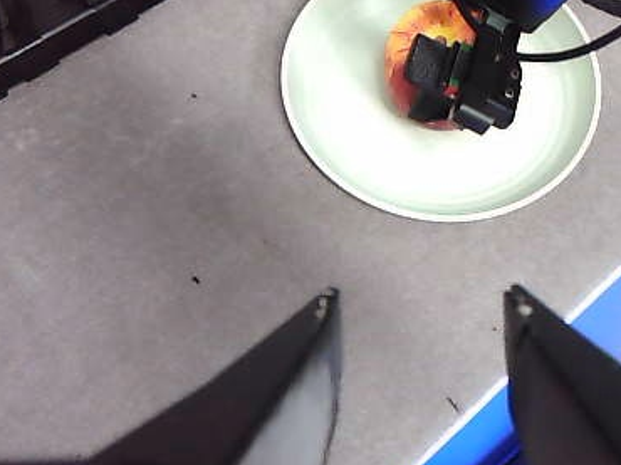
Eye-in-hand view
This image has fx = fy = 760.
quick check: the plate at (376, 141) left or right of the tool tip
Left, no doubt.
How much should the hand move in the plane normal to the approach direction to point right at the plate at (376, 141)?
It's 3 centimetres left and 8 centimetres down in the gripper's frame.
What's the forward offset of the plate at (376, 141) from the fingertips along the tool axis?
34 centimetres ahead.
